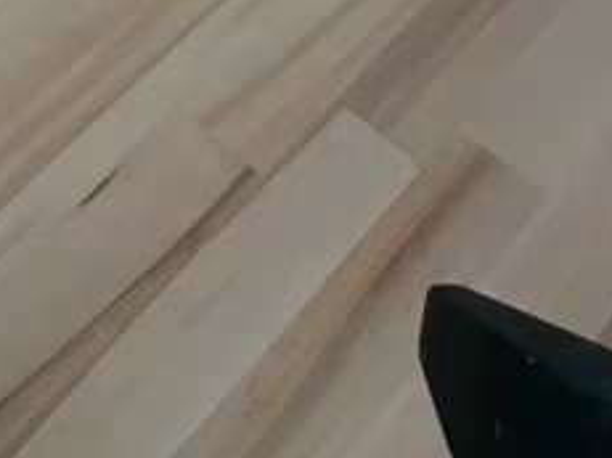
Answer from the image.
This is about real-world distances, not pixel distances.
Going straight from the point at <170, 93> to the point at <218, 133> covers 3 cm.
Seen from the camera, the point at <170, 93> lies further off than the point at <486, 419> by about 27 cm.
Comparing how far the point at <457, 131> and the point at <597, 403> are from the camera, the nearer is the point at <597, 403>.
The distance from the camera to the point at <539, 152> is 40 cm.
